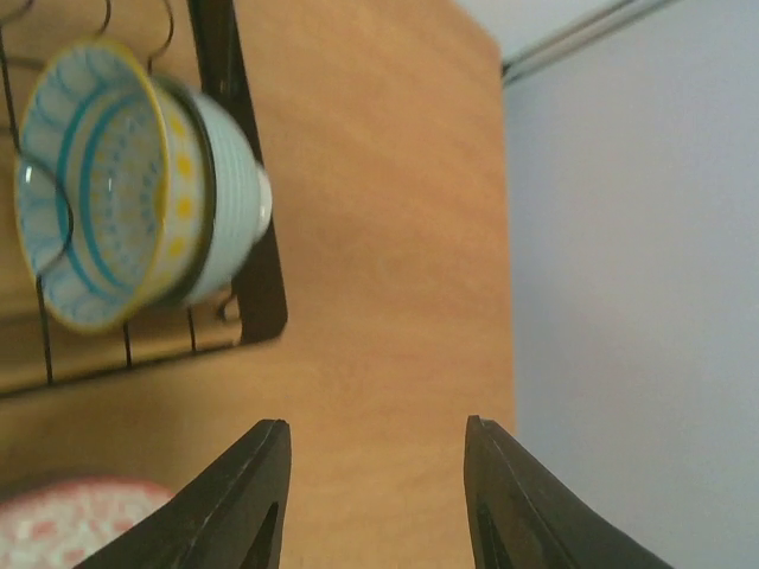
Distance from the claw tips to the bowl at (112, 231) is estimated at 0.20 metres.
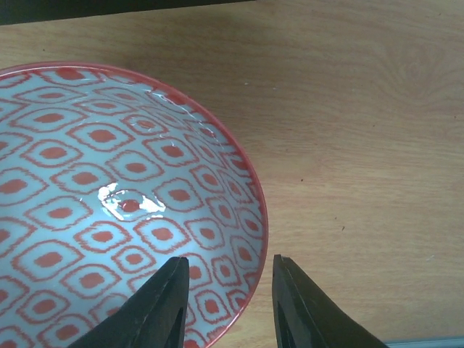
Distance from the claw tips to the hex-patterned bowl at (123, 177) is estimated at 0.08 metres.
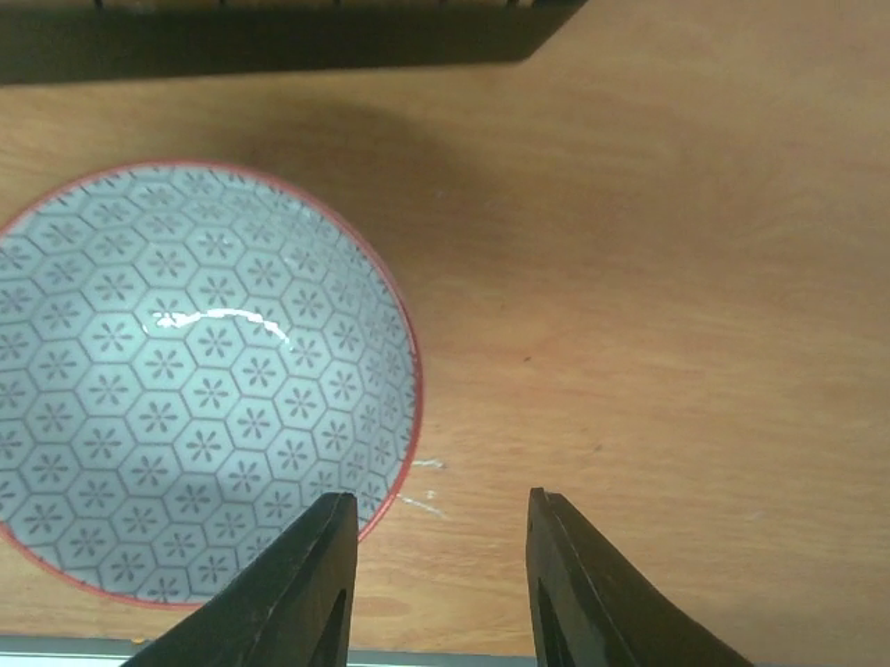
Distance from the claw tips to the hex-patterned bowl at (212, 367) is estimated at 0.11 metres.
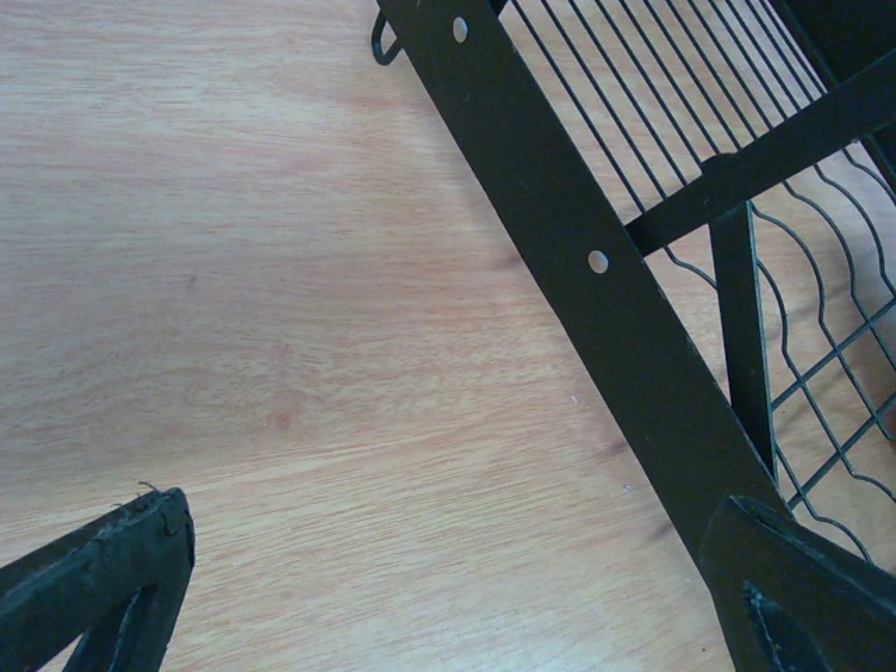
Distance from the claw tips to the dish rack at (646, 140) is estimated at 0.25 metres.
